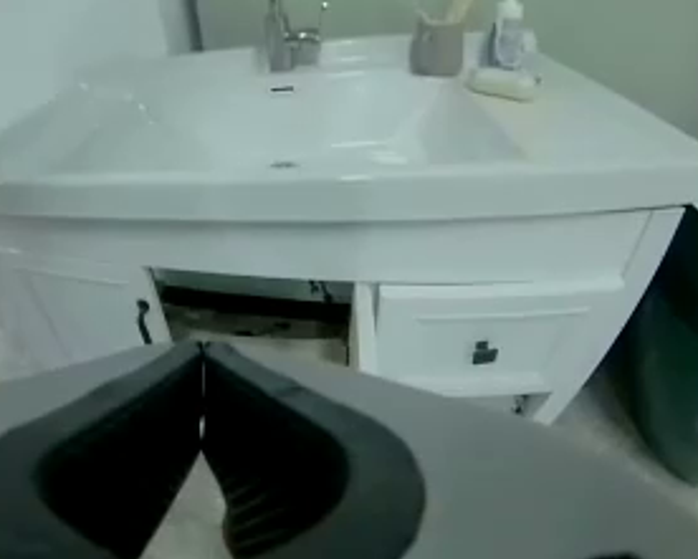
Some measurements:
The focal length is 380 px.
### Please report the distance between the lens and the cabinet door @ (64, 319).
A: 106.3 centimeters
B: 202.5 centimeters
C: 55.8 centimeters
C: 55.8 centimeters

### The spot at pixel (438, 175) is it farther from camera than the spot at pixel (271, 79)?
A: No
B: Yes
A: No

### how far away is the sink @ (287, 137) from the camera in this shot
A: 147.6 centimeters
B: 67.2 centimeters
B: 67.2 centimeters

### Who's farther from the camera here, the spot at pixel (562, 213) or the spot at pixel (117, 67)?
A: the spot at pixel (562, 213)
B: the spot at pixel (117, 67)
B: the spot at pixel (117, 67)

